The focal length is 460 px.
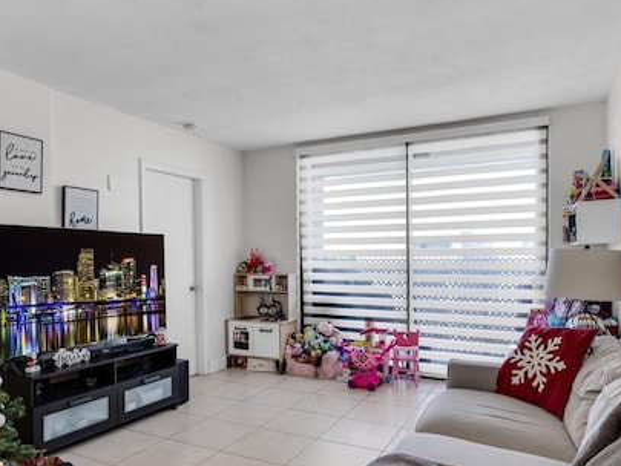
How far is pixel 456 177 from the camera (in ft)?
15.0

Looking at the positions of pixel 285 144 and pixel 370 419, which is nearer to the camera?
pixel 370 419

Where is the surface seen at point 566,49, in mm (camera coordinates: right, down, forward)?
(1599, -1147, 2999)

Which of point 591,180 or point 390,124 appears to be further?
point 390,124

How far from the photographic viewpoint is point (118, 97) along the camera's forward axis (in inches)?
144

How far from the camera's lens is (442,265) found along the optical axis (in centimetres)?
464

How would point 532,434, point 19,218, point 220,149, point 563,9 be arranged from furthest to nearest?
1. point 220,149
2. point 19,218
3. point 563,9
4. point 532,434

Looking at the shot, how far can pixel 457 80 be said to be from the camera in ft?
11.4

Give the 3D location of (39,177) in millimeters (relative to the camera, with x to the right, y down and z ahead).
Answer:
(-1973, -404, 3290)

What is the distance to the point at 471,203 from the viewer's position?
4526 mm

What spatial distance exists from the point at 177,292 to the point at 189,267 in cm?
32

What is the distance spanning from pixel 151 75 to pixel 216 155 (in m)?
2.00

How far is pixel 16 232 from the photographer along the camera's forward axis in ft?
9.58

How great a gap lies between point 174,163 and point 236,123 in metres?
0.76

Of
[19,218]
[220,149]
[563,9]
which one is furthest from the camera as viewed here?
[220,149]

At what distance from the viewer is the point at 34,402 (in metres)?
2.76

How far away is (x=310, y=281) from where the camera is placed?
209 inches

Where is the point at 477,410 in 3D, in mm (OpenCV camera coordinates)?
(827, 883, 2317)

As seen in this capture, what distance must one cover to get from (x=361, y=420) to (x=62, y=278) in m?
2.41

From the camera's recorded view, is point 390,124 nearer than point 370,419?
No

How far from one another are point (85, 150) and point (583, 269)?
11.7ft

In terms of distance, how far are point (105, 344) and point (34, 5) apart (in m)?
2.26

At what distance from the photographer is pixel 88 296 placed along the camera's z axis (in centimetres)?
332
